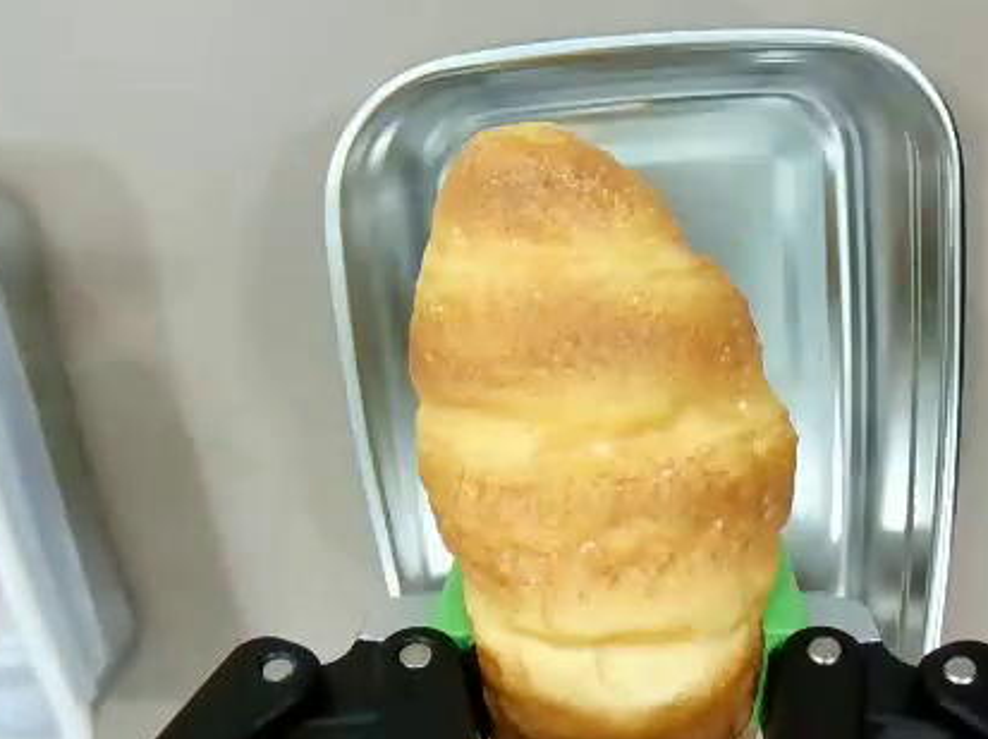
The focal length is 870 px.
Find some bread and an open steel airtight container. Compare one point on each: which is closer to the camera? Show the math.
Bread: pixel (596, 431), depth: about 9.9 cm
Open steel airtight container: pixel (903, 190), depth: about 18.6 cm
Compare the depths: 9.9 < 18.6
Answer: bread
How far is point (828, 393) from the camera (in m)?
0.226
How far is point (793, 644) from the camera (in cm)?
10.3
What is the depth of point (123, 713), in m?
0.263
